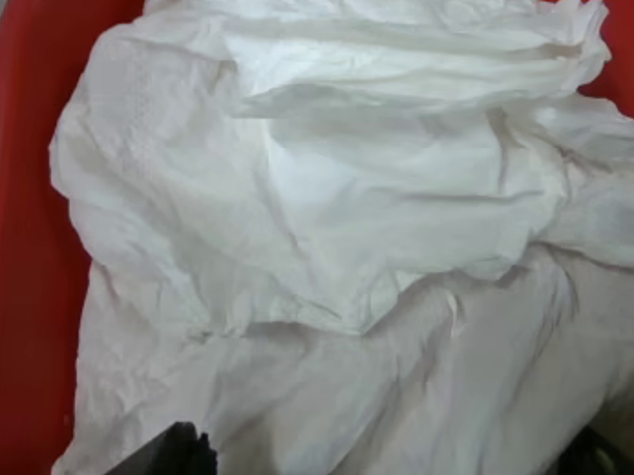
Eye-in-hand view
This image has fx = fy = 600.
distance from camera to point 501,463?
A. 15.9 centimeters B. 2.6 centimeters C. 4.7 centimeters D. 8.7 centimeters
D

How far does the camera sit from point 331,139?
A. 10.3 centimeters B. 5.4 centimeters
A

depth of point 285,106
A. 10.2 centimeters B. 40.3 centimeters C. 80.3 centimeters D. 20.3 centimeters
A

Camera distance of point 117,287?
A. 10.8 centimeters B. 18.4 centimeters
A

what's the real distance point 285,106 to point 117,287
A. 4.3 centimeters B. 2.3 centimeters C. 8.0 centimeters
A

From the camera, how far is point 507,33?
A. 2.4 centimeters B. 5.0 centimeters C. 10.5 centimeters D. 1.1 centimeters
C

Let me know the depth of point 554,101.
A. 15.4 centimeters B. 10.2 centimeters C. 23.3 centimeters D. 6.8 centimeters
B

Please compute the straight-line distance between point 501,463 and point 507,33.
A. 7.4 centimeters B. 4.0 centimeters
A

